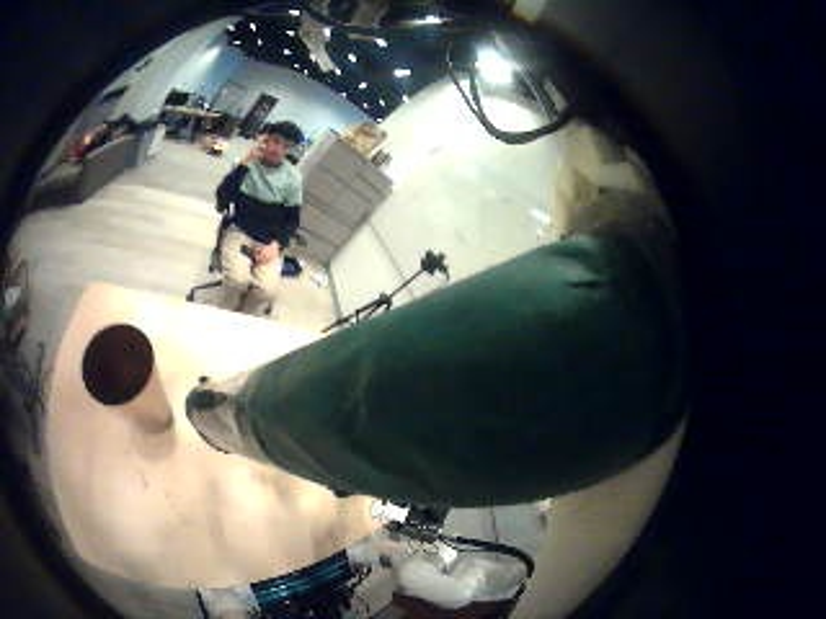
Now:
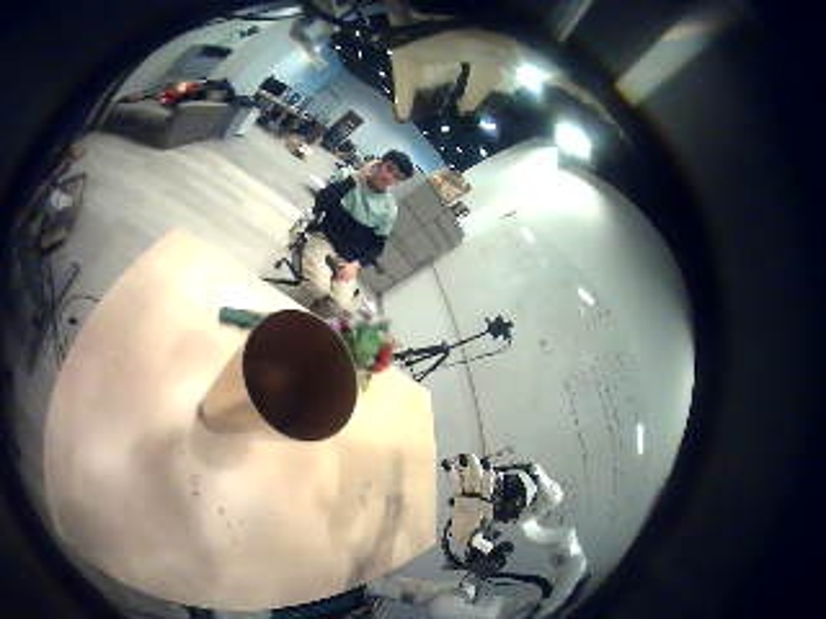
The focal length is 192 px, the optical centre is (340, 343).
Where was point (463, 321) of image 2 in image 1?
[405, 266]
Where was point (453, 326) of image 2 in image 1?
[397, 274]
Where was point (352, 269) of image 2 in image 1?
[271, 250]
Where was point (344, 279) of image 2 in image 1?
[264, 263]
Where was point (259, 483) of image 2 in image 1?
[193, 466]
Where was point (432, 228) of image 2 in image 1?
[357, 184]
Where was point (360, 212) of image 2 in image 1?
[264, 192]
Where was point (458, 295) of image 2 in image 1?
[398, 243]
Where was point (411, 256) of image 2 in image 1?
[346, 218]
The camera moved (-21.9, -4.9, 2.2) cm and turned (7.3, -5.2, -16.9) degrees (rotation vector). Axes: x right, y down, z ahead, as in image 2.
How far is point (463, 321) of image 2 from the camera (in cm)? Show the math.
Same point in image 1: (405, 266)
Lens distortion: too large to triangulate
Estimated depth ≈ 149.4 cm
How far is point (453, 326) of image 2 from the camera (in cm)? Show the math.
Same point in image 1: (397, 274)
Lens distortion: too large to triangulate
Estimated depth ≈ 156.4 cm
